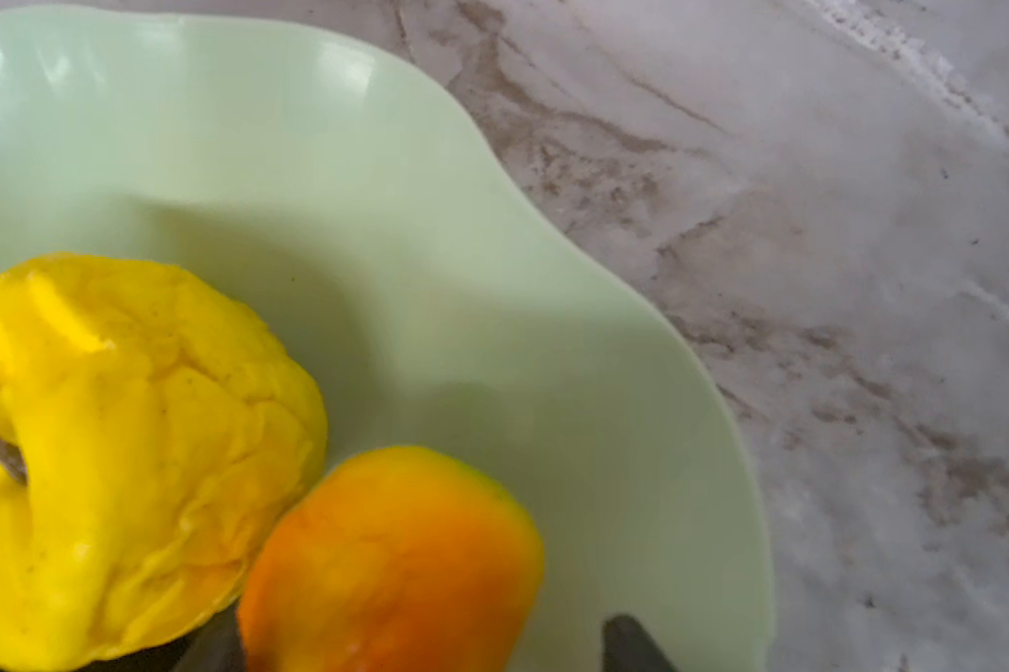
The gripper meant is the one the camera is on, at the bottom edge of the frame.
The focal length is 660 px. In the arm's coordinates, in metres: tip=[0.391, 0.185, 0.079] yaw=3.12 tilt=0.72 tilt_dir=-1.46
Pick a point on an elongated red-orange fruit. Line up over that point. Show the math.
Elongated red-orange fruit: pixel (372, 653)
Where the gripper would land: (419, 652)
Offset right in the picture: about -0.004 m
Offset up in the picture: about 0.003 m
Picture right, in the arm's axes = (cos(yaw), sin(yaw)) = (cos(3.12), sin(3.12)) = (-1.000, 0.022)
Picture up, in the arm's axes = (-sin(yaw), cos(yaw)) = (-0.022, -1.000)
Move = offset right * picture right + offset up * picture up = -0.004 * (-1.000, 0.022) + 0.003 * (-0.022, -1.000) = (0.004, -0.003) m
Goal = tip + move = (0.391, 0.185) + (0.004, -0.003) = (0.395, 0.182) m
Distance to move = sqrt(0.004^2 + (-0.003)^2) = 0.005 m
Already lined up (within 0.02 m)? 0.005 < 0.02, so yes
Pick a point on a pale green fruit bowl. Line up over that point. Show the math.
Pale green fruit bowl: pixel (160, 132)
Where the gripper would land: (419, 652)
Offset right in the picture: about -0.048 m
Offset up in the picture: about 0.080 m
Picture right, in the arm's axes = (cos(yaw), sin(yaw)) = (cos(3.12), sin(3.12)) = (-1.000, 0.022)
Picture up, in the arm's axes = (-sin(yaw), cos(yaw)) = (-0.022, -1.000)
Move = offset right * picture right + offset up * picture up = -0.048 * (-1.000, 0.022) + 0.080 * (-0.022, -1.000) = (0.046, -0.081) m
Goal = tip + move = (0.391, 0.185) + (0.046, -0.081) = (0.437, 0.104) m
Distance to move = sqrt(0.046^2 + (-0.081)^2) = 0.093 m
Already lined up (within 0.02 m)? 0.093 >= 0.02, so no
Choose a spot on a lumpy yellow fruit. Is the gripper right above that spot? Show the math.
Lumpy yellow fruit: pixel (106, 471)
Where the gripper would land: (419, 652)
Offset right in the picture: about -0.045 m
Offset up in the picture: about 0.024 m
Picture right, in the arm's axes = (cos(yaw), sin(yaw)) = (cos(3.12), sin(3.12)) = (-1.000, 0.022)
Picture up, in the arm's axes = (-sin(yaw), cos(yaw)) = (-0.022, -1.000)
Move = offset right * picture right + offset up * picture up = -0.045 * (-1.000, 0.022) + 0.024 * (-0.022, -1.000) = (0.044, -0.025) m
Goal = tip + move = (0.391, 0.185) + (0.044, -0.025) = (0.435, 0.160) m
Distance to move = sqrt(0.044^2 + (-0.025)^2) = 0.051 m
Lined up (within 0.02 m)? 0.051 >= 0.02, so no
